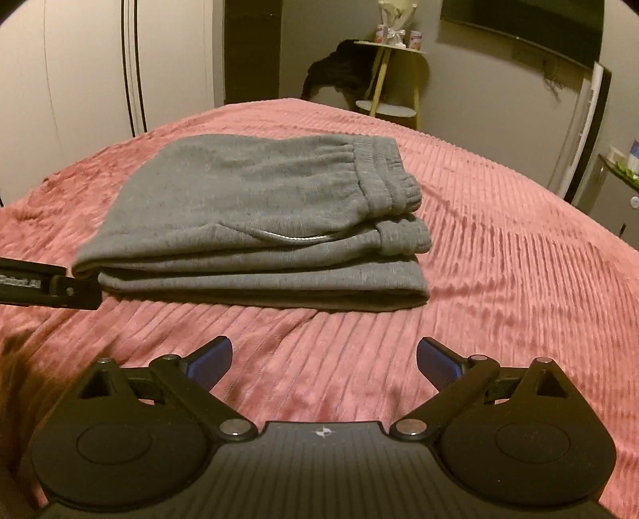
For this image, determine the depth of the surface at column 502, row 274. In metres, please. 0.270 m
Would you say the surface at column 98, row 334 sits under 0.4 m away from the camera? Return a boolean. True
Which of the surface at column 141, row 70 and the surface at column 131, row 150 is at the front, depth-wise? The surface at column 131, row 150
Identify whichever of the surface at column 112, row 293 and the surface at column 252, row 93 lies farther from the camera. The surface at column 252, row 93
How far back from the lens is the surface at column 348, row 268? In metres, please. 0.228 m
